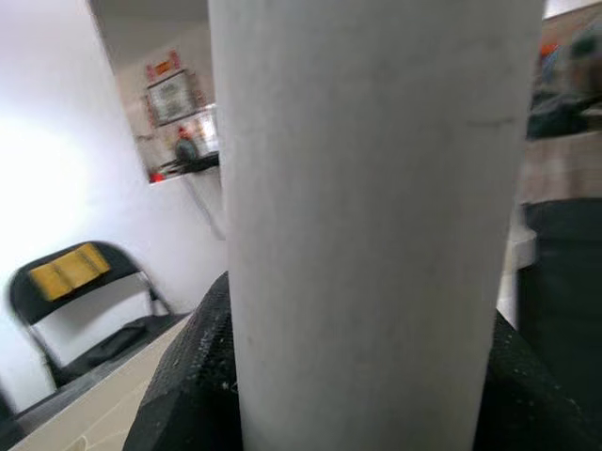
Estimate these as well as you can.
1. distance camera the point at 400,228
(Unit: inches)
around 2.2 in
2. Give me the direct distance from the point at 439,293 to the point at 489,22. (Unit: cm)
around 3.8 cm
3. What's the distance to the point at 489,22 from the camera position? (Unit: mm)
around 50 mm
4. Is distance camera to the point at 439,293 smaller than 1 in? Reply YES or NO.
NO
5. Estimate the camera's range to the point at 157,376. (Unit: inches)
around 2.5 in
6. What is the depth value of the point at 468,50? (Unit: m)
around 0.050 m
